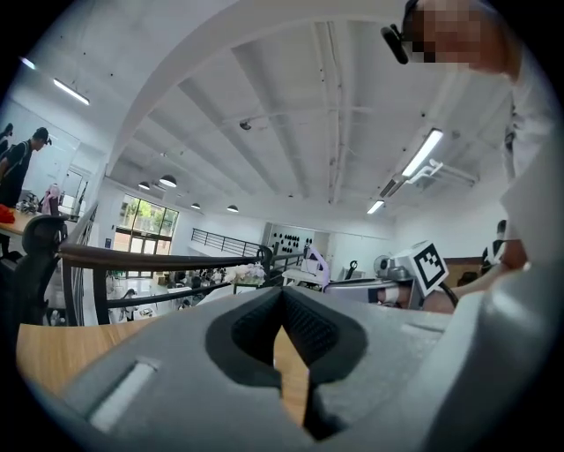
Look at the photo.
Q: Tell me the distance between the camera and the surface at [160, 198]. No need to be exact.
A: Approx. 551 cm.
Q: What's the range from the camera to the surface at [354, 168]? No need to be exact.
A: Approx. 326 cm.
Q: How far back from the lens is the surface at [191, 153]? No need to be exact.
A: Approx. 391 cm.
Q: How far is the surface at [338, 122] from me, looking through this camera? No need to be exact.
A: Approx. 191 cm.
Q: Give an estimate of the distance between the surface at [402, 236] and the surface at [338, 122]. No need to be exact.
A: Approx. 491 cm.
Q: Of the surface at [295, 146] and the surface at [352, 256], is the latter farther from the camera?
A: Yes.
